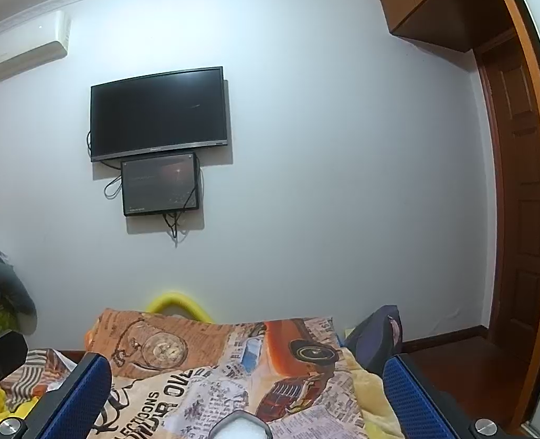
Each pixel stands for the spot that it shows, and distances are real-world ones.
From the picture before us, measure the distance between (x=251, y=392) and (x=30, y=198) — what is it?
1.721 metres

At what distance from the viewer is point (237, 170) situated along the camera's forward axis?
5.457ft

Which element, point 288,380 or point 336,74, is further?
point 336,74

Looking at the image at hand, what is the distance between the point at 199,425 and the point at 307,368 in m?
0.385

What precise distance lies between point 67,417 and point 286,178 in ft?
5.434

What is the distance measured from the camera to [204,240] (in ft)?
5.412

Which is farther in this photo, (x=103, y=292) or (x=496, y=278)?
(x=496, y=278)

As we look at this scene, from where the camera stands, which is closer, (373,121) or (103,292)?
(103,292)

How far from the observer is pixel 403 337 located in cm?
182.9

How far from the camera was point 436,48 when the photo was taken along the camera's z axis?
1.813 m

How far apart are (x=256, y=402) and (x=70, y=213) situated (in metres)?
1.532

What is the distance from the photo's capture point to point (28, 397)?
74.3cm

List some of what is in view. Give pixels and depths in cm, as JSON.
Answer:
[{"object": "newspaper-print blanket", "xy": [150, 408], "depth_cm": 50.4}]

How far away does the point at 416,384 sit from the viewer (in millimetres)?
89

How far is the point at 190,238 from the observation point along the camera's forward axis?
5.379 ft

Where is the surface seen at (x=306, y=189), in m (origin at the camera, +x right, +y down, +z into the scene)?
(0.194, -0.161, 1.709)

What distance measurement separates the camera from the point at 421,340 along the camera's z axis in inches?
72.78

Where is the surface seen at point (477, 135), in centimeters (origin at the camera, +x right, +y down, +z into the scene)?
(142.9, -63.0, 185.8)
